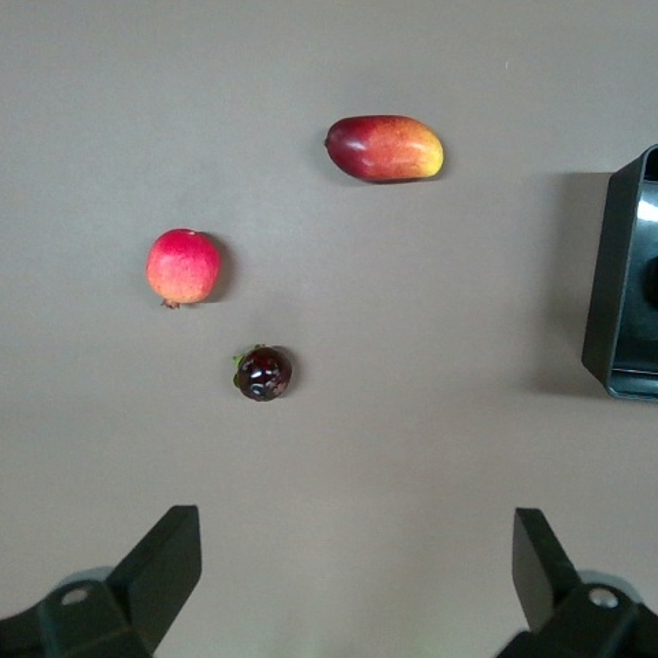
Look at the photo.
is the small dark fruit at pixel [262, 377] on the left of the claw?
Yes
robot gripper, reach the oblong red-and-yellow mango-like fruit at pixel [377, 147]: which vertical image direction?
Up
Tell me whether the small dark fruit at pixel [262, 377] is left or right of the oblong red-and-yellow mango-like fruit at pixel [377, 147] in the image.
Left
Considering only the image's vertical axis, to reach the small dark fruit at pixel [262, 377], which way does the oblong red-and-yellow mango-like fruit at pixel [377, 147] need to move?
Down
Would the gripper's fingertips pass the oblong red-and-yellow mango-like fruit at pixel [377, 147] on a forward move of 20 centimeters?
No
